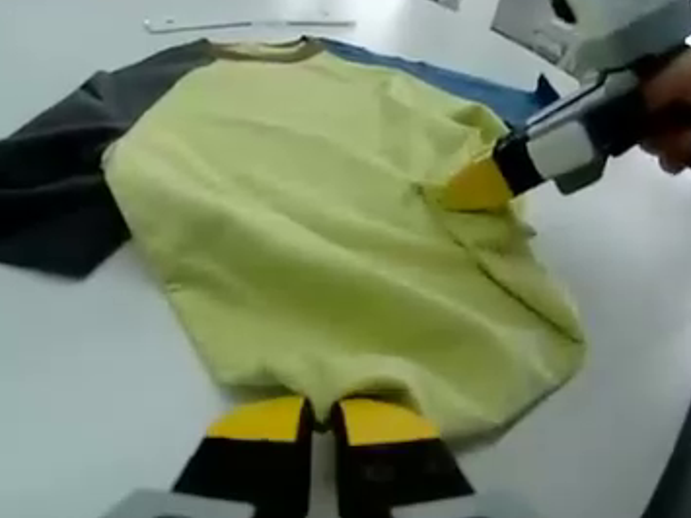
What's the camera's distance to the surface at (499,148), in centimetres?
19.8
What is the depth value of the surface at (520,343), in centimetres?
17.6
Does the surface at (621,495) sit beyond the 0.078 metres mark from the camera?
Yes.
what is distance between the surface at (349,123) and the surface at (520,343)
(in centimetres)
19.8
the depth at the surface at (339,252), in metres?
0.174
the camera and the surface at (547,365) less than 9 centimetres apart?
No.
